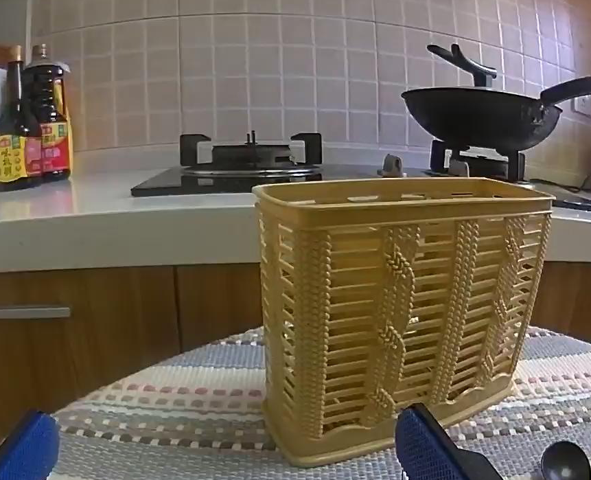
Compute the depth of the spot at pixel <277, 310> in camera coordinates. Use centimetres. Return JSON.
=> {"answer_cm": 21.9}
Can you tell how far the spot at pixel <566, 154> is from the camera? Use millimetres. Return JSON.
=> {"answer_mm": 1075}
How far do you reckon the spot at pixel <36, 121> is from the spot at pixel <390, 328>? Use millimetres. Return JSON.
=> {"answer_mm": 737}
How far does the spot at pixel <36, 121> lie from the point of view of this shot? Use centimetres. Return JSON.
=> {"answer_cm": 65.4}
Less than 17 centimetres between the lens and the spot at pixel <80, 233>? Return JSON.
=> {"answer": false}
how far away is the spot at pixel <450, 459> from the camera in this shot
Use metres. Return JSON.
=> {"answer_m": 0.079}
